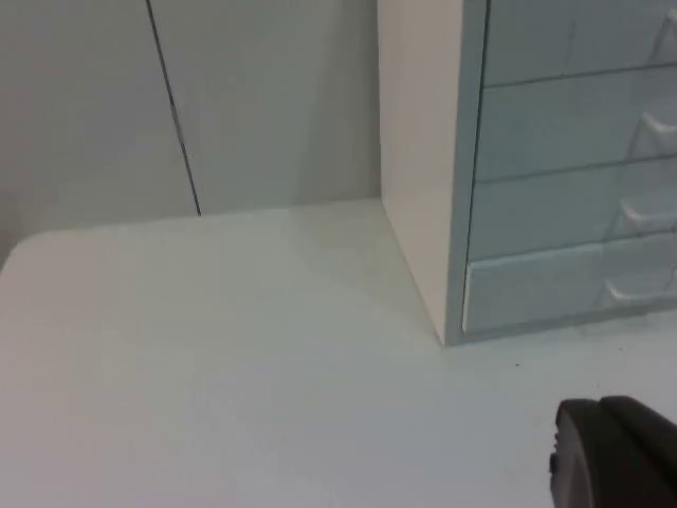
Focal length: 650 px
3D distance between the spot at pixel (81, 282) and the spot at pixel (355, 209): 318 mm
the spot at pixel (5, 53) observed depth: 641 mm
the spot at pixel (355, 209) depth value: 783 mm
